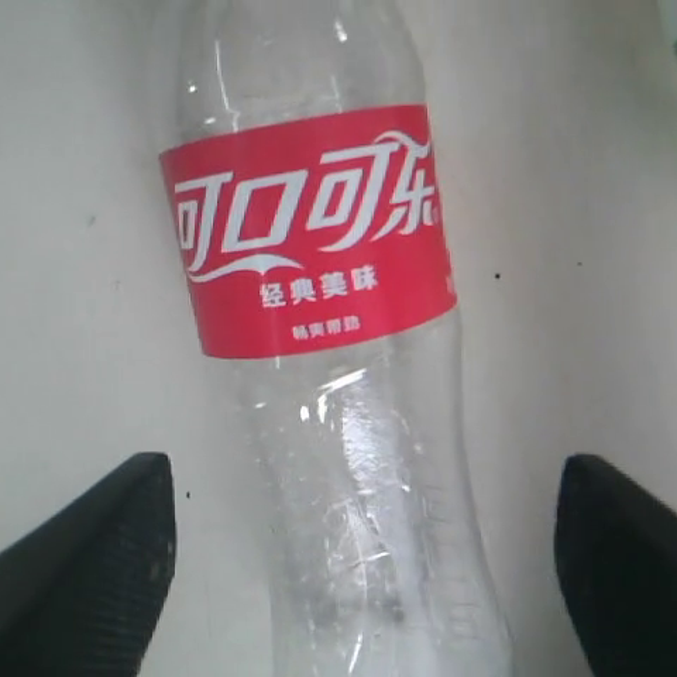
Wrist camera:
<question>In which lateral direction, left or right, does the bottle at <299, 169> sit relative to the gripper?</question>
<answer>left</answer>
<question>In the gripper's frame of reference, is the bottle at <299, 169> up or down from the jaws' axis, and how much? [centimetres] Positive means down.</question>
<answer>-5</answer>
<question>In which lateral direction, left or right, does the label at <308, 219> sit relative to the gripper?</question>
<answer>left</answer>
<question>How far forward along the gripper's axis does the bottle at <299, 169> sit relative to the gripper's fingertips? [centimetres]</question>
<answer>4</answer>
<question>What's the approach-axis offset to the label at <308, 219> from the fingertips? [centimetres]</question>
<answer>3</answer>
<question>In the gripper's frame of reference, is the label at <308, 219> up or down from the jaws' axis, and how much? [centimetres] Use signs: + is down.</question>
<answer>-4</answer>
